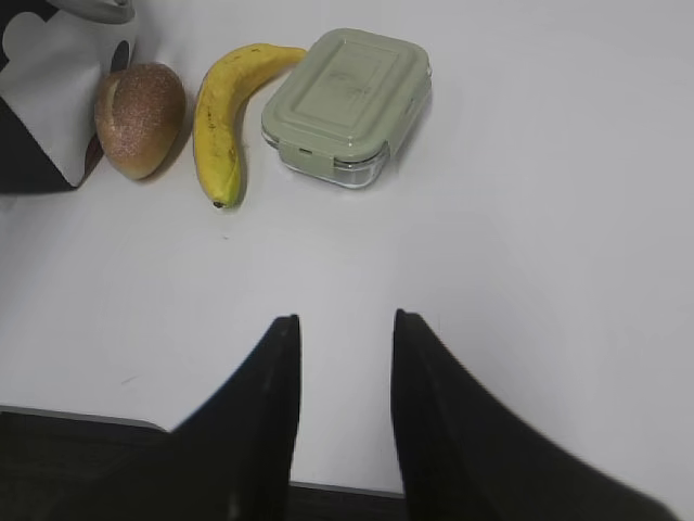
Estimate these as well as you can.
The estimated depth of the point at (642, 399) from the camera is 323 mm.
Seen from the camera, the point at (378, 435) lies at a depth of 322 mm.
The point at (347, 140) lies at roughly 382 mm from the camera.
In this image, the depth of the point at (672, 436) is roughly 310 mm.
